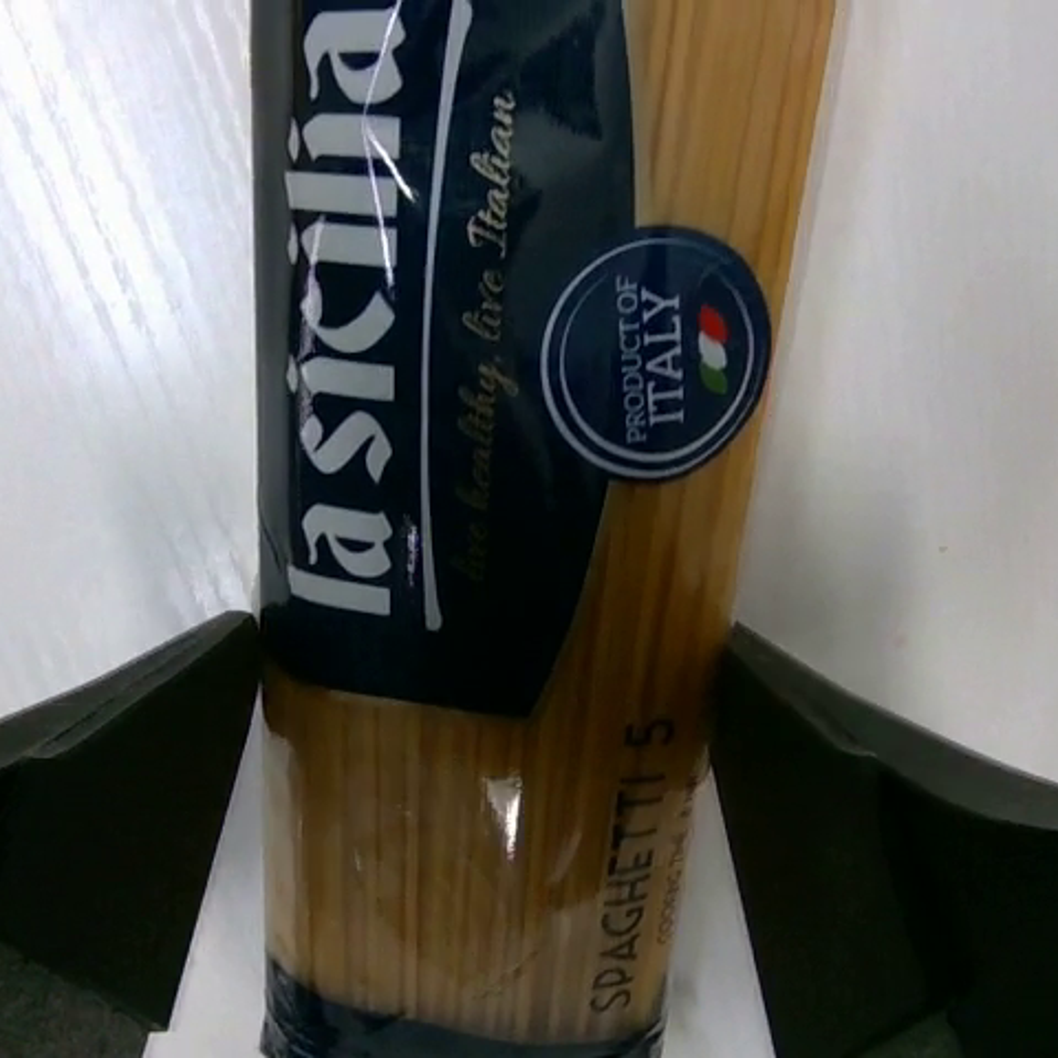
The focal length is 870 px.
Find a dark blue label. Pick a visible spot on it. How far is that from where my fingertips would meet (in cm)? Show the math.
Where the fingertips would meet: pixel (474, 634), depth ≈ 14.9 cm
Dark blue label: pixel (441, 142), depth ≈ 9.7 cm
Forward = object depth − fingertip depth = 9.7 − 14.9 = -5.2 cm
Right of the fingertips ≈ -0.2 cm
Down from the fingertips ≈ -6.2 cm
Straight-line distance = √(forward² + right² + down²) = √((-5.2)² + (-0.2)² + (-6.2)²) = 8.1 cm
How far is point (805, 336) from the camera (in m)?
0.133
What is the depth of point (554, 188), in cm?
9.8
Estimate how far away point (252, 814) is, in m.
0.114
